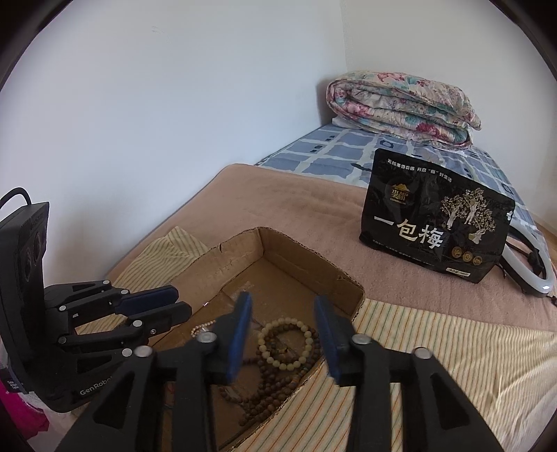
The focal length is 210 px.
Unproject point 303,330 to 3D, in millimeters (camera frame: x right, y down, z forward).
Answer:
(25, 97, 220)

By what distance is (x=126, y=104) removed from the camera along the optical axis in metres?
0.262

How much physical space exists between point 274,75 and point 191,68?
13.27 inches

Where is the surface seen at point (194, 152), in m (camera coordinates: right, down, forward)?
(-0.206, -0.215, 0.452)

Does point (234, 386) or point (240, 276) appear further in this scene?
point (240, 276)

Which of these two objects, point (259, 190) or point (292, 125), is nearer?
point (259, 190)

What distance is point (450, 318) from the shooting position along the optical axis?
20.2 centimetres

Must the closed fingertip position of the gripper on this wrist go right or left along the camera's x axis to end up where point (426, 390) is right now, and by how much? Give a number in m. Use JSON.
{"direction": "right", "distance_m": 0.047}

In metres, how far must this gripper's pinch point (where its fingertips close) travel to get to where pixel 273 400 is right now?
0.104

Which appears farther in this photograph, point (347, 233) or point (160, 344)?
point (347, 233)

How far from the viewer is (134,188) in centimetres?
35.3

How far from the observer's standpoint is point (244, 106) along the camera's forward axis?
20.73 inches

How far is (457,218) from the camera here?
0.219 meters

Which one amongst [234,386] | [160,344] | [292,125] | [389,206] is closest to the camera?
[234,386]

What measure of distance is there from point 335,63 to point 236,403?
1.429 meters

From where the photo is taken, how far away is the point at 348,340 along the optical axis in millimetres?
78

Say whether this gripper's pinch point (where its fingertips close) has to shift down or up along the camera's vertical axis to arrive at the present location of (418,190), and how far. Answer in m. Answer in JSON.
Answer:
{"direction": "up", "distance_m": 0.106}

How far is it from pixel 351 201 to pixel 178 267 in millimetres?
343

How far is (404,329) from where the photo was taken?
0.700ft

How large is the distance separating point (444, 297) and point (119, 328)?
1.208 feet

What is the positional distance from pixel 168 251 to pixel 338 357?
14.11 inches

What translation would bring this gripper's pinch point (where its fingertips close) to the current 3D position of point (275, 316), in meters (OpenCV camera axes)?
(-0.006, 0.052, 0.116)

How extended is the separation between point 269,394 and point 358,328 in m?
0.126

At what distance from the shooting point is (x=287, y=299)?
0.261 metres

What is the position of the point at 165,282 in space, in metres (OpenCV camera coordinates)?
(-0.176, 0.063, 0.292)

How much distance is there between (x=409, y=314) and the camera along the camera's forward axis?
0.733 feet

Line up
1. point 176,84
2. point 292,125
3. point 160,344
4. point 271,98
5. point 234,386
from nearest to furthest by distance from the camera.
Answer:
point 234,386 → point 160,344 → point 176,84 → point 271,98 → point 292,125
